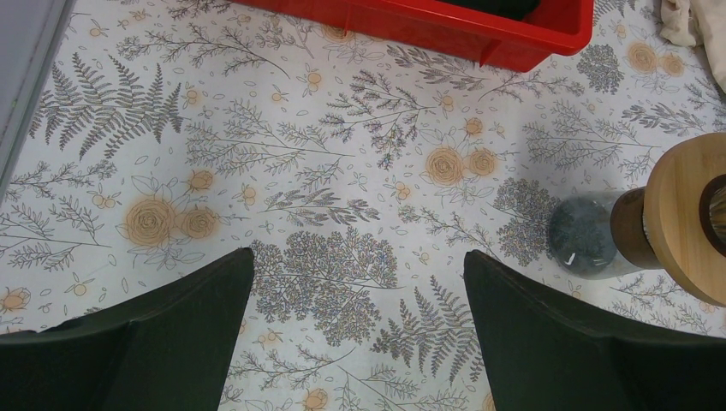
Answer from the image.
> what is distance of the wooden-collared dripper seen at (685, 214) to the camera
around 9.4 in
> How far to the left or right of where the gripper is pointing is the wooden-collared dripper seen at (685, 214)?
right: 8.3 in
